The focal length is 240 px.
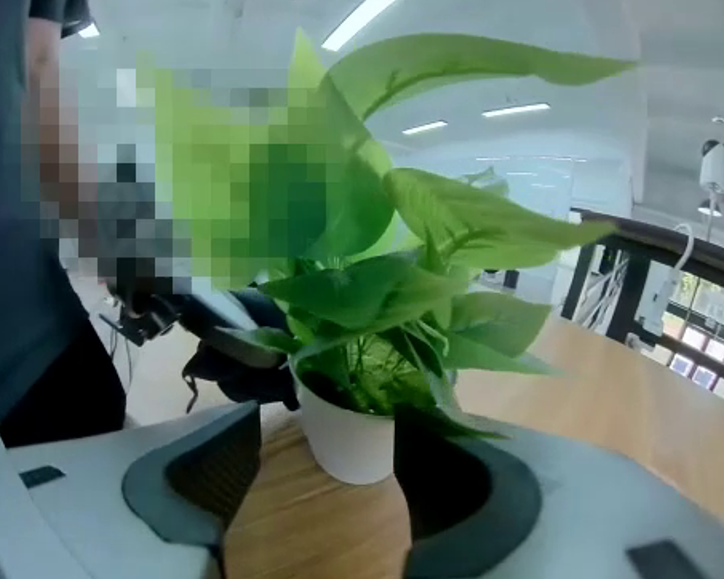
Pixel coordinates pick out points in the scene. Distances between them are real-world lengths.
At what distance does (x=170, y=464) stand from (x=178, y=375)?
0.972 feet

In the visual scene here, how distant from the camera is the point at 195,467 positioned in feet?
0.186

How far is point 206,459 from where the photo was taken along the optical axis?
6.3 cm

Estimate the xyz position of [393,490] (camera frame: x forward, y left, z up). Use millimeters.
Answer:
(160, -30, -157)

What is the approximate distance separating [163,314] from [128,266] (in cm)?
5.0

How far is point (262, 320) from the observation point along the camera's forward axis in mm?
165

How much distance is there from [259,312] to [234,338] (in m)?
0.031

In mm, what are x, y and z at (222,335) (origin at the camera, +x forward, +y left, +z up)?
(138, 90, -31)

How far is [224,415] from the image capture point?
85 millimetres

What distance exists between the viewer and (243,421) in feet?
0.292

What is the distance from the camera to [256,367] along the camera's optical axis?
5.98 inches

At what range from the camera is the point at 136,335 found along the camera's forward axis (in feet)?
0.494

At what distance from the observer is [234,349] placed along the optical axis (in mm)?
143

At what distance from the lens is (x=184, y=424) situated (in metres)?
0.068

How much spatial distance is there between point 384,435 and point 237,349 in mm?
106

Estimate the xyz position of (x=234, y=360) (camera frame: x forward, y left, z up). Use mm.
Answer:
(152, 89, -52)

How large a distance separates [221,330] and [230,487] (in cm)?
9.0
